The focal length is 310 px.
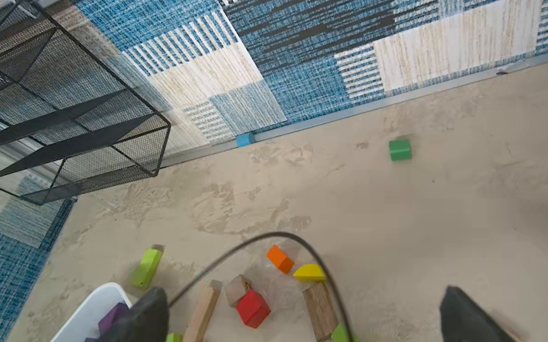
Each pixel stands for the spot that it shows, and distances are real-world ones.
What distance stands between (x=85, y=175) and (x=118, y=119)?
216 millimetres

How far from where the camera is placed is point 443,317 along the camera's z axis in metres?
0.098

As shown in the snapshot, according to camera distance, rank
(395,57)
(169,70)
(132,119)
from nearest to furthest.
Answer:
(395,57)
(169,70)
(132,119)

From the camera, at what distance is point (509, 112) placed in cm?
43.0

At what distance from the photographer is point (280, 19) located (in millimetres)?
483

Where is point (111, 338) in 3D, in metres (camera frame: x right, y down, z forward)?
(-0.038, 0.036, 0.083)

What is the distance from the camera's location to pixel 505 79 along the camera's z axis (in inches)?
17.96

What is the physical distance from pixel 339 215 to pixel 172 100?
0.407 meters

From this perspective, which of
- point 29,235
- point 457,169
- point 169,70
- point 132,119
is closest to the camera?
point 457,169

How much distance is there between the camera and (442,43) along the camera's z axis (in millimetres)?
479

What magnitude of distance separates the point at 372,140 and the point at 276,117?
0.223 meters

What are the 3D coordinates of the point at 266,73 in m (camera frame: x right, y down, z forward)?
(-0.012, -0.174, 0.571)

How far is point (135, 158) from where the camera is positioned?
783mm

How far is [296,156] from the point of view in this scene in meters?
0.585

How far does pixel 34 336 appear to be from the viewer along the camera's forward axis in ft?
2.182

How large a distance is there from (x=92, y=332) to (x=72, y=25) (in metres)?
0.477

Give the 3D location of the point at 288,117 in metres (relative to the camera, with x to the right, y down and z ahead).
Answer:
(0.035, -0.110, 0.655)

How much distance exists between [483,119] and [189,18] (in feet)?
1.618

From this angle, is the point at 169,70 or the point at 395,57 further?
the point at 169,70

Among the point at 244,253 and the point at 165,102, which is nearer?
the point at 244,253

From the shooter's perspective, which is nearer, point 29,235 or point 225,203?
point 225,203

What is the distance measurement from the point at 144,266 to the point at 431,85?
0.610 meters

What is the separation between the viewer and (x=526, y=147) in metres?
0.396
